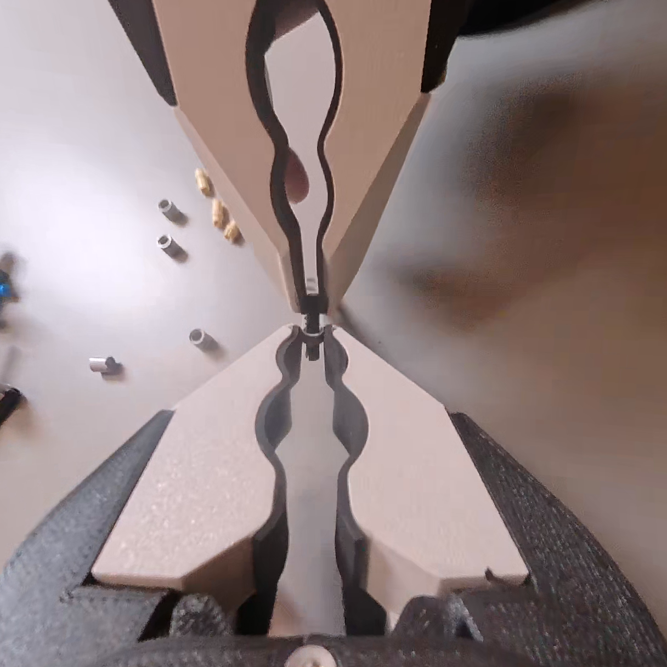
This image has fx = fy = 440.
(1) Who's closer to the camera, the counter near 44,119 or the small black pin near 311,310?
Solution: Going with the small black pin.
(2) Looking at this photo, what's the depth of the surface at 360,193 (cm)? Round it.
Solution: Depth: 12 cm.
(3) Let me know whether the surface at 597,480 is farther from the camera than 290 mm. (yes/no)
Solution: No
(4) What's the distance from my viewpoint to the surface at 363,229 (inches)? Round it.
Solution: It's roughly 5 in from the lens.
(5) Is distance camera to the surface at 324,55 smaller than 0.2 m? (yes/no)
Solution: No
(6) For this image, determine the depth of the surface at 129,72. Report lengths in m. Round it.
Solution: The camera is 0.26 m from the surface at 129,72.
